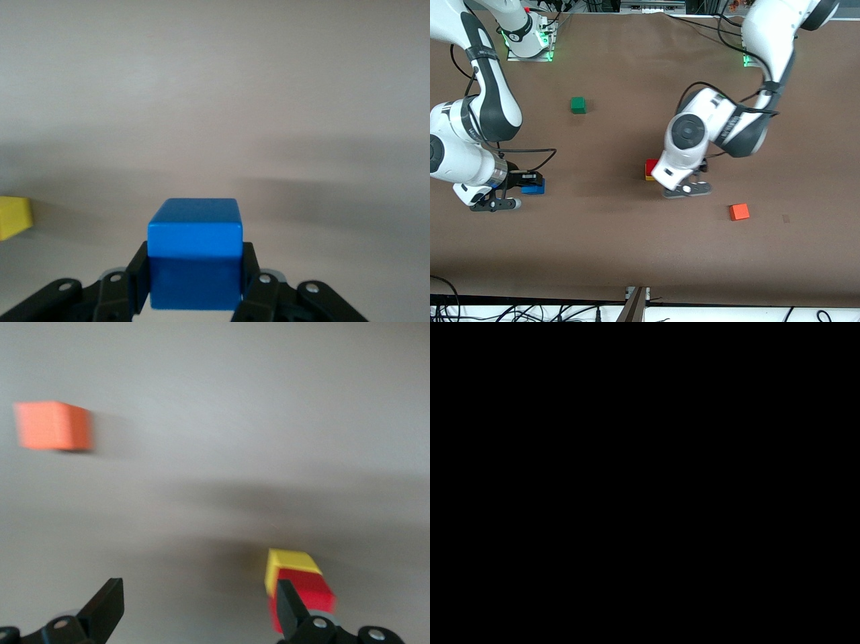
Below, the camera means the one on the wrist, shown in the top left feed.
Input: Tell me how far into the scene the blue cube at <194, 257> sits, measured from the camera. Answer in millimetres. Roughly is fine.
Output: 132
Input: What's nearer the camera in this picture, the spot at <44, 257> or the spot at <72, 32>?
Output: spot at <72, 32>
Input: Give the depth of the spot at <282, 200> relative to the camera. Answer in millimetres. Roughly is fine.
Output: 336
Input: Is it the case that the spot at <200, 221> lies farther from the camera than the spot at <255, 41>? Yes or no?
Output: No.
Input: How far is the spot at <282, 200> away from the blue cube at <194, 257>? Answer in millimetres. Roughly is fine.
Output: 226
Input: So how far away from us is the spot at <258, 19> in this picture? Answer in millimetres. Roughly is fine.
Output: 296
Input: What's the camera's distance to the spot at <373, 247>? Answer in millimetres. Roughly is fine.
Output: 330
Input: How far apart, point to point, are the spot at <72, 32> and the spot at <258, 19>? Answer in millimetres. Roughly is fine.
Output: 240
